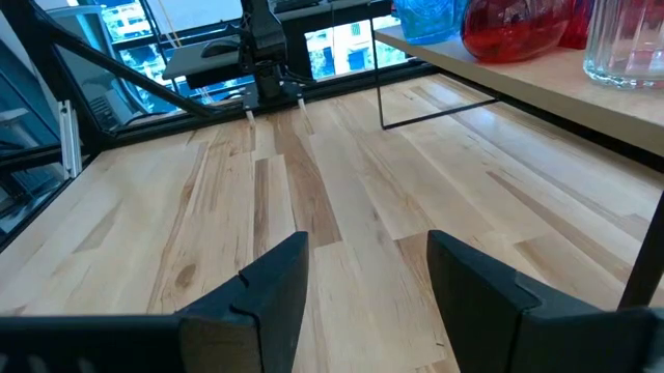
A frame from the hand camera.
Gripper-view vertical move to the red vase seen at (513, 29)	Up.
the red vase seen at (513, 29) side relative to gripper (left/right)	Right.
jaw tips to the red vase seen at (513, 29) forward along the tool axis	14.0 cm.
